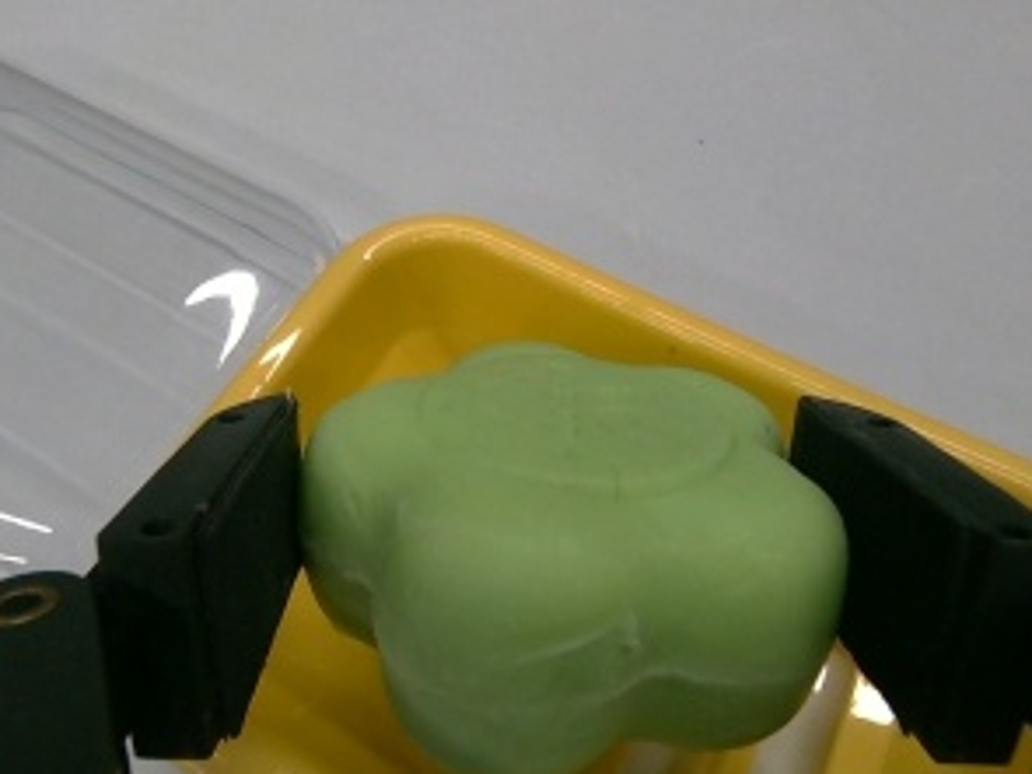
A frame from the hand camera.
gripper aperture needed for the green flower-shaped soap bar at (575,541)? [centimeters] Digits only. 6
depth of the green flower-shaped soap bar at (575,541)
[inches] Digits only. 3
